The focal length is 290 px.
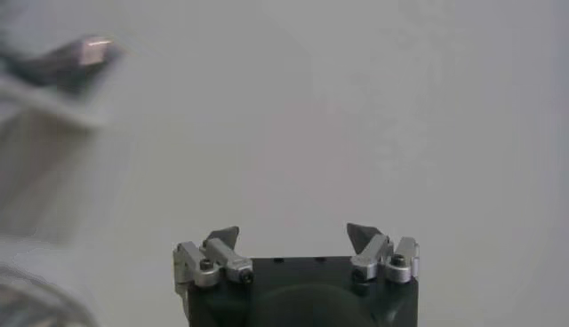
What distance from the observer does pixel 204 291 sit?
14.0cm

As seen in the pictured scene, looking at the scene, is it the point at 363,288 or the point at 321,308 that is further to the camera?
the point at 363,288

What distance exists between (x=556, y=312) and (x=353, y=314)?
0.356 m

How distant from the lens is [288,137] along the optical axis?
1.410ft

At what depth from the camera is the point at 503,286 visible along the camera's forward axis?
13.22 inches

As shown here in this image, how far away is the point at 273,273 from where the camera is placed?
15.2cm

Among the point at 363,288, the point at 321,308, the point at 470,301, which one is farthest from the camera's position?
the point at 470,301

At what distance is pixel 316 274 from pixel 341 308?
32mm

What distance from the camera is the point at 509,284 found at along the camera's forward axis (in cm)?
33.5

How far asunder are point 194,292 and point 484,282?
1.152 ft

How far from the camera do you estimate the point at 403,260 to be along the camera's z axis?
15.0cm

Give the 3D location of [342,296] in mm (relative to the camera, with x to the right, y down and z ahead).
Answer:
(24, 58, 128)

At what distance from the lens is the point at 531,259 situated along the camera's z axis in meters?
0.336

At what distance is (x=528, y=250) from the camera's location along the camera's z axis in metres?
0.339

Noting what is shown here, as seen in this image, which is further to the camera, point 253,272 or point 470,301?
point 470,301

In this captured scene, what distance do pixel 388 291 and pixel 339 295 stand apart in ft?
0.097

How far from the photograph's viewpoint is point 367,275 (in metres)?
0.145

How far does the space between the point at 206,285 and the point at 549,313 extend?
392mm

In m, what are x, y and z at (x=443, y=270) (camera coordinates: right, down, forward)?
(0.189, 0.128, 0.351)

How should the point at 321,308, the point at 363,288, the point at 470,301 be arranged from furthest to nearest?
the point at 470,301, the point at 363,288, the point at 321,308

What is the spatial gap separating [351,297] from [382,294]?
19 millimetres

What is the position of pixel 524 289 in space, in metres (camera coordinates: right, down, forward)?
(0.272, 0.143, 0.332)
